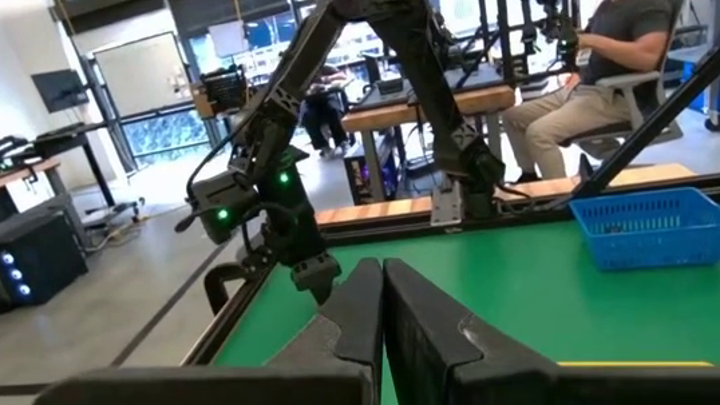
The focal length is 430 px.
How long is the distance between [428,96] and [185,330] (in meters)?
1.85

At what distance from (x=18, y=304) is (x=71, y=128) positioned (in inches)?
54.87

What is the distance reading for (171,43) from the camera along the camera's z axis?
425.1 cm

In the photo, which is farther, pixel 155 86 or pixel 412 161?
pixel 155 86

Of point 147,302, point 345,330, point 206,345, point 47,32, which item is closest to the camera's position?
point 345,330

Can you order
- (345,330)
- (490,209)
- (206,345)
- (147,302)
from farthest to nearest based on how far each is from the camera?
(147,302), (490,209), (206,345), (345,330)

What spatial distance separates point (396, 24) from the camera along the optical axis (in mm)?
588

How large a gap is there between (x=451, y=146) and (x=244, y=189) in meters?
0.34

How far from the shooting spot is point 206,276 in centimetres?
69.5

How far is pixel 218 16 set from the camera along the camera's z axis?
13.716 ft

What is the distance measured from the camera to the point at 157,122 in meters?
4.53

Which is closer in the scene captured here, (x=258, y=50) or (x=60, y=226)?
(x=60, y=226)

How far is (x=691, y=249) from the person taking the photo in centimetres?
51.0

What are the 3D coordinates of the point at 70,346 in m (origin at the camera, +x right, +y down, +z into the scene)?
(-1.464, 0.731, 2.102)

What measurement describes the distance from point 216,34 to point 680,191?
4.36 metres

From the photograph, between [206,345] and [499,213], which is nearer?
[206,345]

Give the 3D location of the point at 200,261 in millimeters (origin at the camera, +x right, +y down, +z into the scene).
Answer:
(-1040, 383, 2766)

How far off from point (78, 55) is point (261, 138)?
4.91m

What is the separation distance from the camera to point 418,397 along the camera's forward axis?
0.07 metres

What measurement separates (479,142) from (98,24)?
4839mm

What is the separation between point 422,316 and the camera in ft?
0.24

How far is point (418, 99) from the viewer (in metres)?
0.66

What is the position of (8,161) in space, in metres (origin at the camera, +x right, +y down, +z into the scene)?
(-2.425, -0.286, 2.853)
